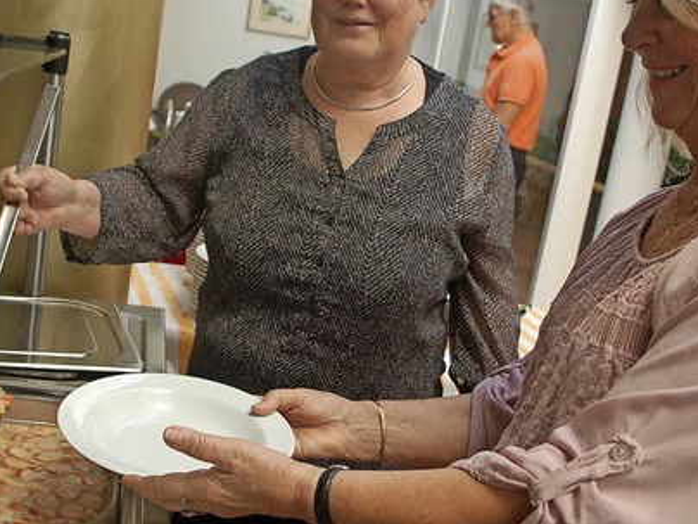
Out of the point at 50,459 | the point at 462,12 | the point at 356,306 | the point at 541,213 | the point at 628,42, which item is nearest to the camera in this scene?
the point at 628,42

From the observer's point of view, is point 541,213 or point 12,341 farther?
point 541,213

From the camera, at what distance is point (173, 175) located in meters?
1.28

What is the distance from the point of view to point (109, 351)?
122cm

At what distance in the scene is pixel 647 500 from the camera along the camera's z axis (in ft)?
2.10

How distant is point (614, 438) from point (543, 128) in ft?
12.0

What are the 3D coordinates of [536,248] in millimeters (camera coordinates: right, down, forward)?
(849, -64, 4071)

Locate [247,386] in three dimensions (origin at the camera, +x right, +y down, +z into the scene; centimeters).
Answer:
(-14, 17, 120)

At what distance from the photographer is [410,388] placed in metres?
1.24

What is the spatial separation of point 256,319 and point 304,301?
0.24ft

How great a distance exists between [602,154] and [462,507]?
323 cm

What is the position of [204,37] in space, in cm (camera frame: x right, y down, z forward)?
(-103, -160, 628)

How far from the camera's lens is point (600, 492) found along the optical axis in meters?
0.65

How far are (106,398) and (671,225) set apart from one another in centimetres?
61

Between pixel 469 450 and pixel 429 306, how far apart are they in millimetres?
250

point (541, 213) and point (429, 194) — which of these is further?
point (541, 213)

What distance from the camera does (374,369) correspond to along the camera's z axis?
1.20 metres

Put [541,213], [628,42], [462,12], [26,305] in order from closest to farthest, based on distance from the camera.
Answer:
[628,42]
[26,305]
[541,213]
[462,12]

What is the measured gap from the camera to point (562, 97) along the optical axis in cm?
401

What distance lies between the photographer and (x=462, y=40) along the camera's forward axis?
5.86m

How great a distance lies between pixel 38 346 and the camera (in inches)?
47.0

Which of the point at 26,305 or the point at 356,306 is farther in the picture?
the point at 26,305

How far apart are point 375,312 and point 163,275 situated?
1.14 meters
